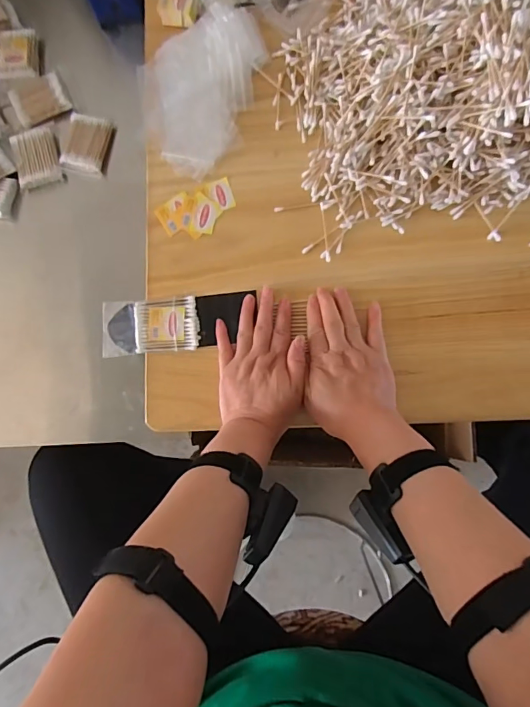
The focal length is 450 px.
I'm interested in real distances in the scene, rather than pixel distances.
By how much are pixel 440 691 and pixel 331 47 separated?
2.172ft

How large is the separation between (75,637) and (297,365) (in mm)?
310

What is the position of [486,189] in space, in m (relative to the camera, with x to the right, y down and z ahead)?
(0.247, -0.183, 0.502)

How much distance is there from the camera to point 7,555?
1.012 meters

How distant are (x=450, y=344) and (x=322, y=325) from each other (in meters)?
0.144

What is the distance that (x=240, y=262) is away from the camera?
53.7 cm

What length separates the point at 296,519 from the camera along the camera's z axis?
37.28 inches

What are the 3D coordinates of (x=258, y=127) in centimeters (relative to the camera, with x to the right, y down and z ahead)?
(-0.8, -27.6, 54.7)

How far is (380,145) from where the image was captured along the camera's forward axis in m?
0.508

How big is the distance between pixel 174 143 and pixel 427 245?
329 millimetres

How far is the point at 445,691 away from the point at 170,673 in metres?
0.280

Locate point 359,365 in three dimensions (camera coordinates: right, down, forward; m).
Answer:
(0.099, 0.013, 0.476)

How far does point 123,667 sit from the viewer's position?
0.782ft

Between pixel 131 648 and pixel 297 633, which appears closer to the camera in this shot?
pixel 131 648

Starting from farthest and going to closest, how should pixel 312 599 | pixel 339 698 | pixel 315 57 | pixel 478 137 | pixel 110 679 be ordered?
pixel 312 599, pixel 315 57, pixel 478 137, pixel 339 698, pixel 110 679

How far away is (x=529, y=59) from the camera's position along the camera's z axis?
16.24 inches

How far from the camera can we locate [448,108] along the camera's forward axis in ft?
1.540

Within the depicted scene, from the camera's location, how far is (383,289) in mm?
517

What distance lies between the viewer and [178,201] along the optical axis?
55.0 cm

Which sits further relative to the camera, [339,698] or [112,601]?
[339,698]

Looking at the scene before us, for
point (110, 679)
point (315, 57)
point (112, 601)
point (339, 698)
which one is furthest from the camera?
point (315, 57)

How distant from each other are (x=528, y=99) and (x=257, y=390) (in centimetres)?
38.1

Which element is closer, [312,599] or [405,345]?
[405,345]
